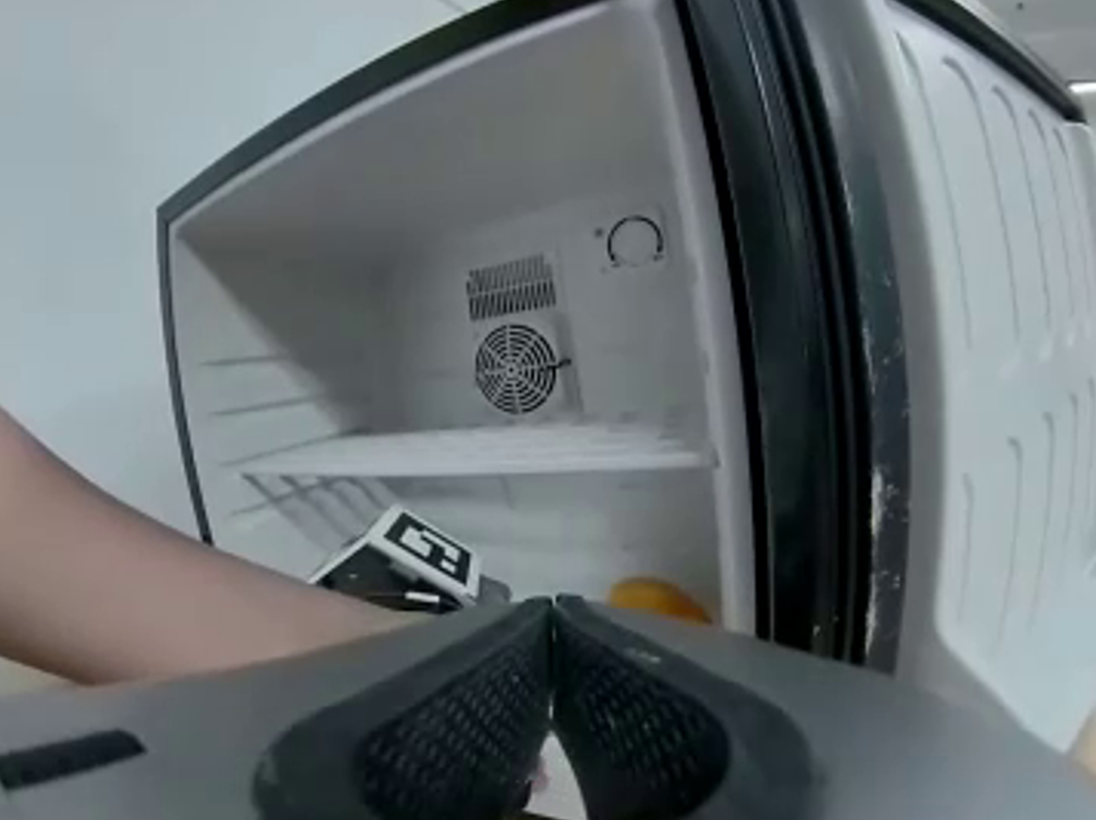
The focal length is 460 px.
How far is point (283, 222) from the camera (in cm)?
29.2
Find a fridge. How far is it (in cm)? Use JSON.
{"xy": [701, 265], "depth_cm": 15.8}
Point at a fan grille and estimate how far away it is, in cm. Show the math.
Pixel: (517, 363)
Opposite edges: (485, 337), (545, 398)
Span in the image = sqrt((545 - 485)^2 + (398 - 337)^2) = 86 px
Real span: about 7.7 cm
Distance from the camera = focal length * real span / span in the image = 460 * 7.7 / 86 = 41.2 cm
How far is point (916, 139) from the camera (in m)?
0.107
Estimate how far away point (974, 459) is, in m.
0.145
